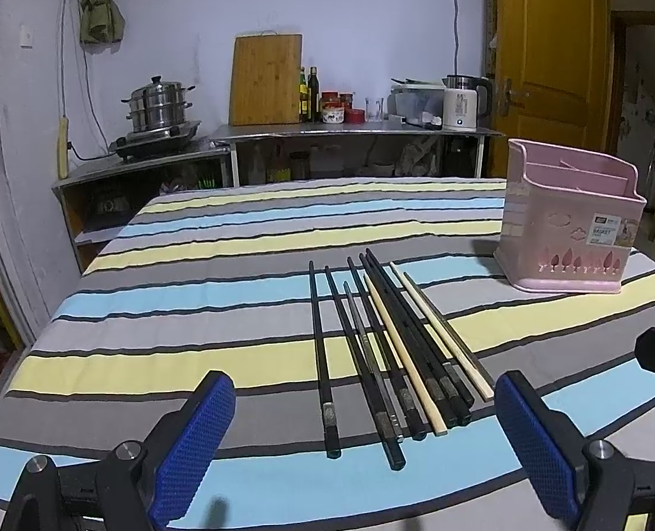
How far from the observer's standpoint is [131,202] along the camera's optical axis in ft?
4.358

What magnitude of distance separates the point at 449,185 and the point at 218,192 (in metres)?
0.442

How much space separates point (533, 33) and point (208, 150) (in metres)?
1.511

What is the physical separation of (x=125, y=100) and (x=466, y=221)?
139.5 cm

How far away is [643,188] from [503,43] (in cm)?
293.5

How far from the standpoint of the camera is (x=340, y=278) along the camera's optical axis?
358 millimetres

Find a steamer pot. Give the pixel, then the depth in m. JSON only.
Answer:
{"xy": [158, 110], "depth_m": 1.209}

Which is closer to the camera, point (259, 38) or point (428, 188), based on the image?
point (428, 188)

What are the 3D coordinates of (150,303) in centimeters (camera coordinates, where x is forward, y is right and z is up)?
(32.5, -17.4, -3.6)

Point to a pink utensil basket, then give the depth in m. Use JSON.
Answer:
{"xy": [571, 222], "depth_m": 0.285}

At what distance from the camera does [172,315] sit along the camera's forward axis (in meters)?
0.307

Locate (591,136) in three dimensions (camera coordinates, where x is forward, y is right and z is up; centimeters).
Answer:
(153.0, 144.2, 74.0)

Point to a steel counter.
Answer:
(359,134)

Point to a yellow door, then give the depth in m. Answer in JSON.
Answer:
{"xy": [542, 57], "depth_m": 1.284}

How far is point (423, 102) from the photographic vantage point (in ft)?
4.818

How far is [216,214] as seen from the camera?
21.20 inches

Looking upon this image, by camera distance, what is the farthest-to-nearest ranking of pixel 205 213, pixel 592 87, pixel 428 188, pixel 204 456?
1. pixel 592 87
2. pixel 428 188
3. pixel 205 213
4. pixel 204 456

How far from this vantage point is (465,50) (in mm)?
1567

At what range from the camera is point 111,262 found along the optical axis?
1.330 feet

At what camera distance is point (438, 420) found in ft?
0.646

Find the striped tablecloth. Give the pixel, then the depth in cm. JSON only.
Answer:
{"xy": [229, 240], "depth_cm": 44.9}

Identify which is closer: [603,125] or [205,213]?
[205,213]
